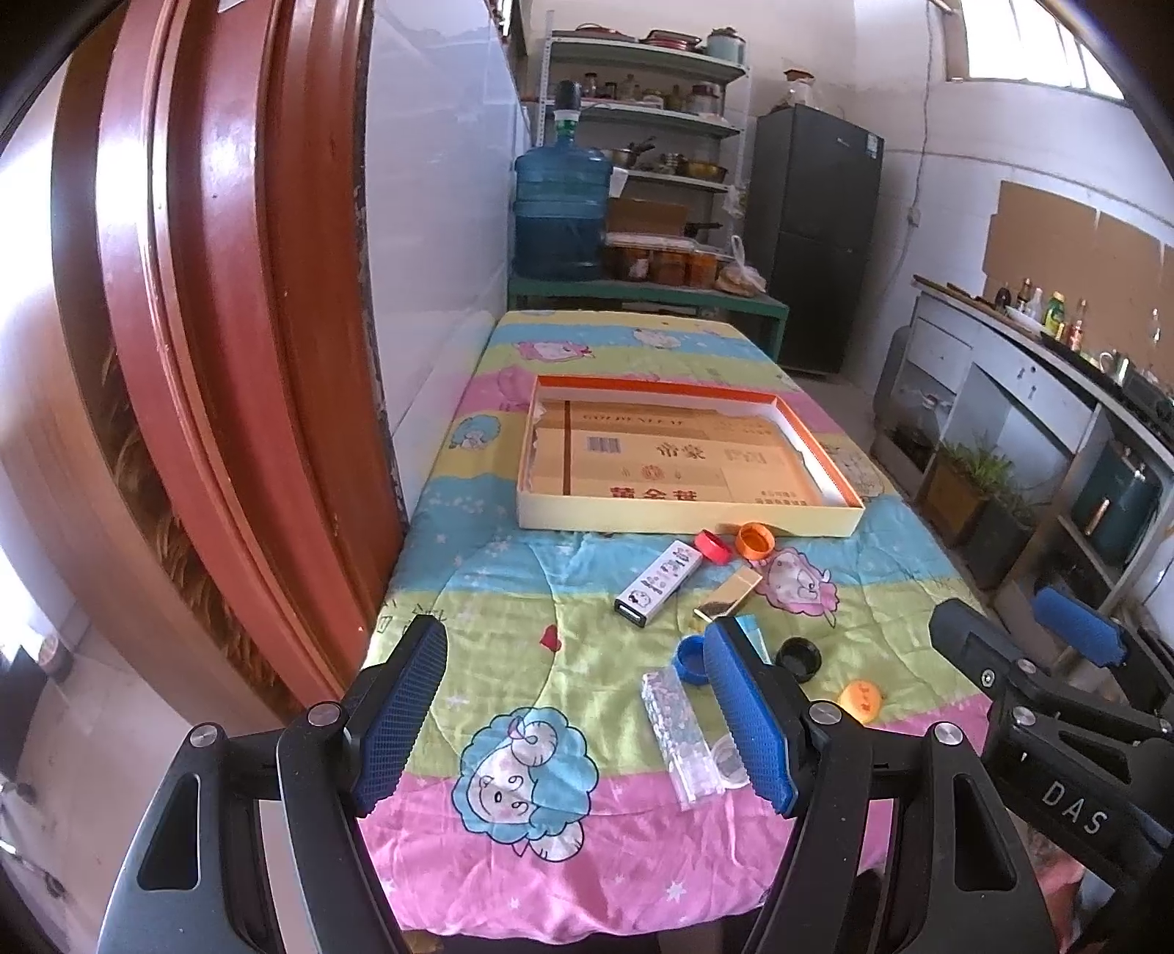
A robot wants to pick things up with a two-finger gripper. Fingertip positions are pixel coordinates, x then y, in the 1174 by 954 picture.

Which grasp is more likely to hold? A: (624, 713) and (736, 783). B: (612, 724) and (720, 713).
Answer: B

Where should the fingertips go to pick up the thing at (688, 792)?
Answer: [[638, 746], [710, 727]]

